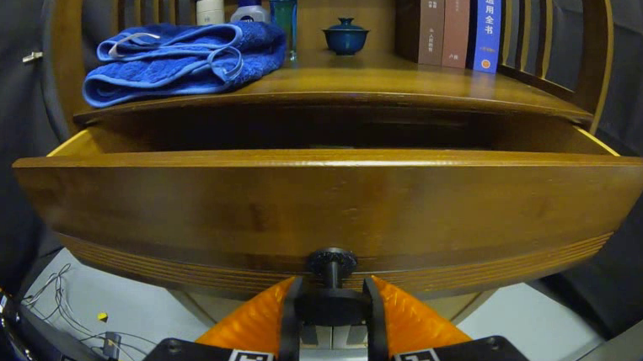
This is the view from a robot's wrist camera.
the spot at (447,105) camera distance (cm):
17.5
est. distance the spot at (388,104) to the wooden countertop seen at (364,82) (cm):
3.9
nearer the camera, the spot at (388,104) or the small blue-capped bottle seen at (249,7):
spot at (388,104)
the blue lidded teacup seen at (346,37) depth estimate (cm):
33.9
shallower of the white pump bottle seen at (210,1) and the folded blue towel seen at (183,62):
folded blue towel
